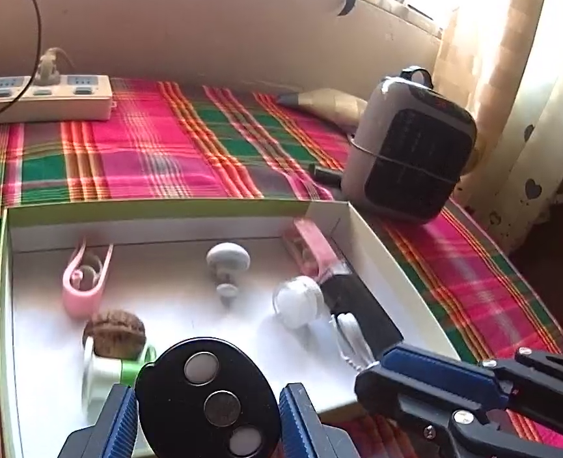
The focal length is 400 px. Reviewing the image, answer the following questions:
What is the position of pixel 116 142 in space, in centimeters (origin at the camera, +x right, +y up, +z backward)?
(-14.5, 8.3, -33.8)

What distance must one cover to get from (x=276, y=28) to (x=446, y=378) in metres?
0.543

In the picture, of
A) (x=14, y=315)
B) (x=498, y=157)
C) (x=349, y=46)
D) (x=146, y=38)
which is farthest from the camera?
(x=498, y=157)

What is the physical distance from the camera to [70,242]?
0.706 feet

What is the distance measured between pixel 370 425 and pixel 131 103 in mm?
400

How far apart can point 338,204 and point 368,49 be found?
448 millimetres

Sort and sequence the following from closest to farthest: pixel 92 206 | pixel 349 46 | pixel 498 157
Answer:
pixel 92 206, pixel 349 46, pixel 498 157

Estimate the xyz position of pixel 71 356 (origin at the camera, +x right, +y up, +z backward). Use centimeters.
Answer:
(-10.1, -6.0, -16.7)

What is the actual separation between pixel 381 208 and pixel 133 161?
0.752 feet

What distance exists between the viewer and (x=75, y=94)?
1.119 ft

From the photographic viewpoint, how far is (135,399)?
4.18 inches

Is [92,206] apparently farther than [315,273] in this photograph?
No

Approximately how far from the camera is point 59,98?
330 mm

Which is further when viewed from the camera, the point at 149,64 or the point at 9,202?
the point at 149,64

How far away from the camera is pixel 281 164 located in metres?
0.410

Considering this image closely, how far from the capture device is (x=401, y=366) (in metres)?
0.164

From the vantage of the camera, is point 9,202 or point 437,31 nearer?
point 9,202

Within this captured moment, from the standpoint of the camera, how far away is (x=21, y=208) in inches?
7.32

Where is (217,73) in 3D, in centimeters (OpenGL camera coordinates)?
(-8.6, 23.1, -55.9)

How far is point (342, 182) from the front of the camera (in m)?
0.385

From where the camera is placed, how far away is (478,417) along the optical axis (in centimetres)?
11.8

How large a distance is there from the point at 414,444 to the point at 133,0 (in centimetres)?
56.3

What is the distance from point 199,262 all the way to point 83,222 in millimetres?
77
